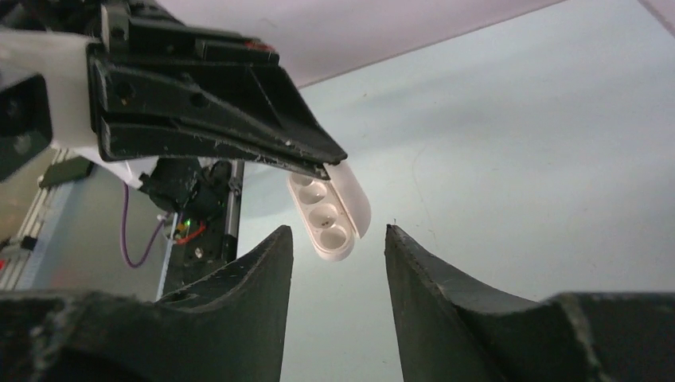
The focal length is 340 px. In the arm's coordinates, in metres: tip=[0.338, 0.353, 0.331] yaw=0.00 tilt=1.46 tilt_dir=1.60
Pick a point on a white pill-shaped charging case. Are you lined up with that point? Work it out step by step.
White pill-shaped charging case: at (331, 200)
Spot straight below the gripper: (419, 344)
Gap right in the image ≈ -0.015 m
Gap up in the image ≈ 0.037 m
Image right, in the arm's axes = (cos(yaw), sin(yaw)) = (cos(0.00), sin(0.00)) = (1.000, 0.000)
Image up, in the arm's axes = (-sin(yaw), cos(yaw)) = (0.000, 1.000)
Move = gap right × image right + gap up × image up = -0.015 × (1.000, 0.000) + 0.037 × (0.000, 1.000) = (-0.015, 0.037) m
Goal = tip + move = (0.338, 0.353) + (-0.015, 0.037) = (0.323, 0.390) m
Distance to move = √((-0.015)² + 0.037²) = 0.040 m
Lined up (within 0.02 m)? 0.040 ≥ 0.02, so no
